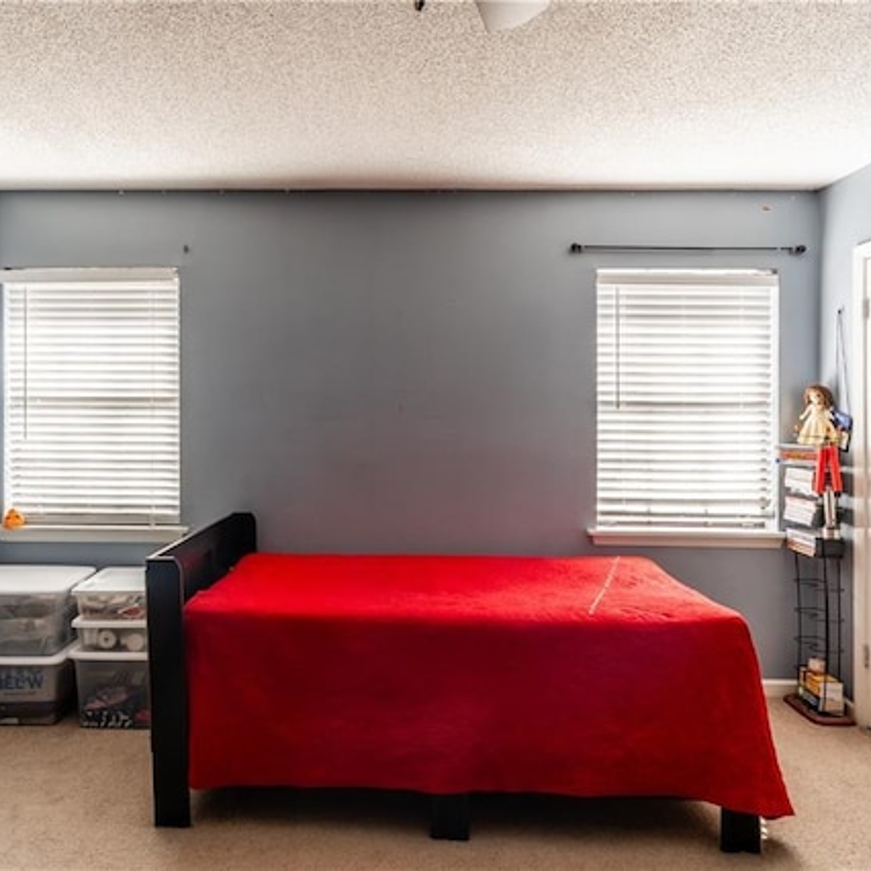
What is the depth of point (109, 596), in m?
3.09
